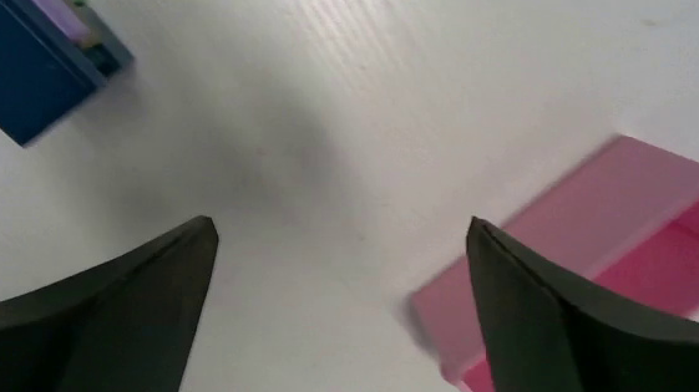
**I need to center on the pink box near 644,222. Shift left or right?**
right

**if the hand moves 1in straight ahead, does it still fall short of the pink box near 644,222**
yes

